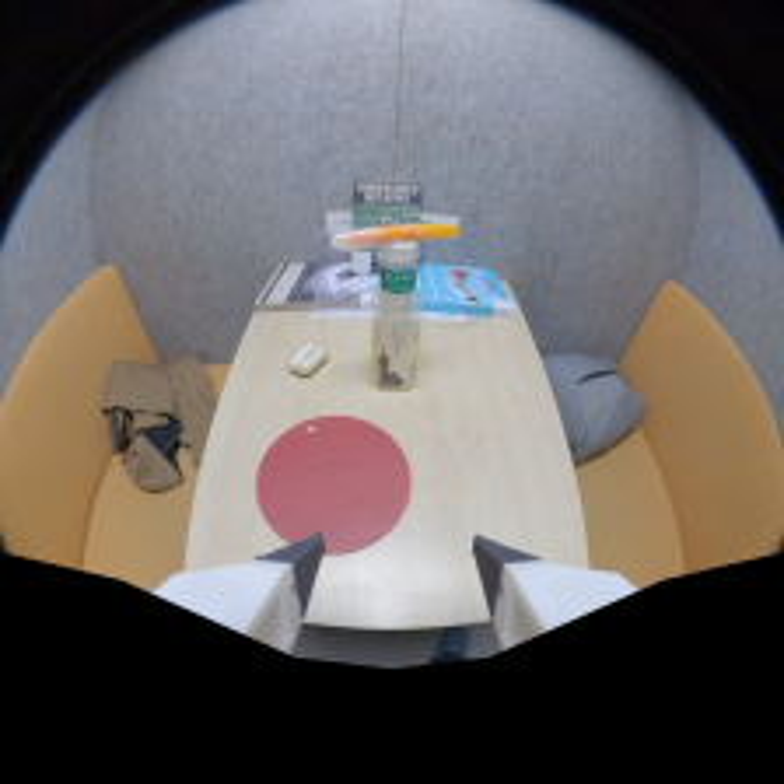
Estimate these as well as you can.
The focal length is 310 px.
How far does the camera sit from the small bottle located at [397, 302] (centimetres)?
32.9 cm from the camera.
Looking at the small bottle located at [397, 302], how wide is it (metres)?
Just about 0.048 m.
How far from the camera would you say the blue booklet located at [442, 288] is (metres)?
I'd say 0.595 m.
